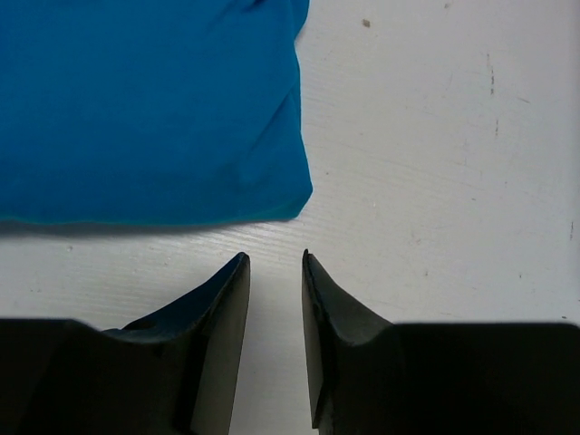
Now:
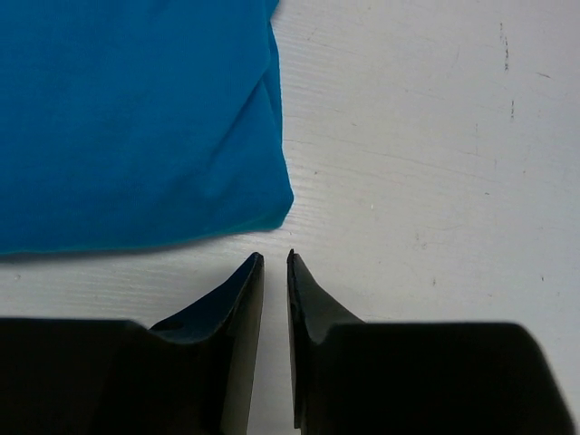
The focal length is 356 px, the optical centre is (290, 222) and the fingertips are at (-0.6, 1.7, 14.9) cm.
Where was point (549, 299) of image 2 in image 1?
[526, 295]
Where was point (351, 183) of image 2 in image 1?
[357, 184]
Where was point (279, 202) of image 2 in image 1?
[301, 192]
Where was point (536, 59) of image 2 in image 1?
[518, 86]
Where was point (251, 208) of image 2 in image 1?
[275, 198]
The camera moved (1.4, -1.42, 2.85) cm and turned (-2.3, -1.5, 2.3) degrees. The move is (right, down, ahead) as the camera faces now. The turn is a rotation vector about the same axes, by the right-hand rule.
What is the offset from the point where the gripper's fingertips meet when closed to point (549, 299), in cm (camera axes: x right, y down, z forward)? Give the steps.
Match in image 1: (526, 295)
Lens distortion: small
With the camera's turn undone = (526, 295) rotated by (2.3, 1.5, -2.3) degrees = (540, 272)
Parallax in y = 272 - 299 = -27 px
Pixels from centre = 272 - 222 = 50 px
Depth = (focal length × move down - pixels from centre × move ahead) / parallax = (356 × (-1.42) - 50 × 2.85) / (-27) = (-505.52 - 142.5) / (-27) = -648.02 / (-27) = 24.0 cm
Right of the camera ≈ 17.7 cm
Down from the camera ≈ 5.2 cm
Offset = (right, down, depth) - fingertips = (17.7, 5.2, 24.0) - (-0.6, 1.7, 14.9) = (18.3, 3.5, 9.1) cm
Between the fingers? no
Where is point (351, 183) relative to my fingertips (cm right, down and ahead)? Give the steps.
Match in image 1: (357, 184)
Lens distortion: small
With the camera's turn undone = (357, 184) rotated by (2.3, 1.5, -2.3) degrees = (365, 166)
Parallax in y = 166 - 183 = -17 px
Pixels from centre = 166 - 222 = -56 px
Depth = (focal length × move down - pixels from centre × move ahead) / parallax = (356 × (-1.42) - (-56) × 2.85) / (-17) = (-505.52 - (-159.6)) / (-17) = -345.92 / (-17) = 20.3 cm
Right of the camera = (x - centre x) × depth / focal length = (351 - 290) × 20.3 / 356 = 3.5 cm
Down from the camera = (y - centre y) × depth / focal length = (183 - 222) × 20.3 / 356 = -2.2 cm
Offset = (right, down, depth) - fingertips = (3.5, -2.2, 20.3) - (-0.6, 1.7, 14.9) = (4.1, -3.9, 5.4) cm
Between the fingers? no
